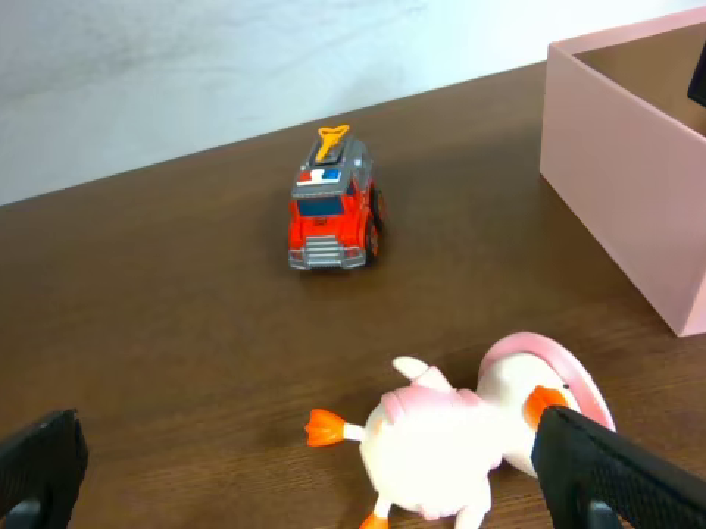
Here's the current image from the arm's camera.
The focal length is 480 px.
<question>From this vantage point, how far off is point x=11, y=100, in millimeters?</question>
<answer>518 mm</answer>
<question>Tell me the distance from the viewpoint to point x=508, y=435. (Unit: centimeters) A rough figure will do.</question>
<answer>20 cm</answer>
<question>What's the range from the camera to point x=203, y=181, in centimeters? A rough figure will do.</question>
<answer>52 cm</answer>
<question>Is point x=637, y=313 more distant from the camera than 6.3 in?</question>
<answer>Yes</answer>
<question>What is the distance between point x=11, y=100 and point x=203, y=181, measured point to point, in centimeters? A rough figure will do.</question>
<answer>25 cm</answer>
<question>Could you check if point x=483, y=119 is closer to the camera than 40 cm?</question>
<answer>No</answer>
